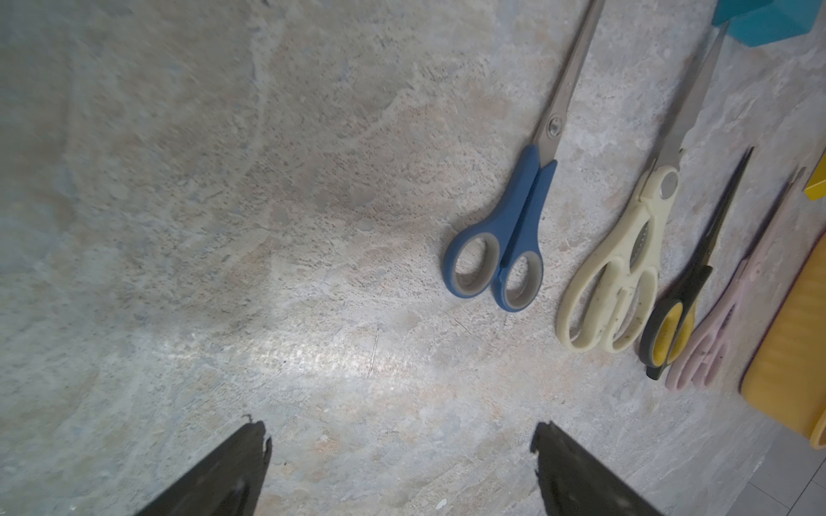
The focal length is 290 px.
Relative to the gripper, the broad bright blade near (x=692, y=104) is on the right.
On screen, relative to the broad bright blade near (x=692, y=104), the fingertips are lower.
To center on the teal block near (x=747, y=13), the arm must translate right.
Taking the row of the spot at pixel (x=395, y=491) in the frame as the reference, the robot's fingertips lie above it.
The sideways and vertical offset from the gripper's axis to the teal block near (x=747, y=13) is 186 mm right and 133 mm up.
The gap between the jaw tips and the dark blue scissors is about 102 mm.
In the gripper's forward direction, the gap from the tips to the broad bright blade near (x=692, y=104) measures 134 mm.
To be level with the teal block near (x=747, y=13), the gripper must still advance 136 mm.
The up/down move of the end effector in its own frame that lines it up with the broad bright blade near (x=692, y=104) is 93 mm up.
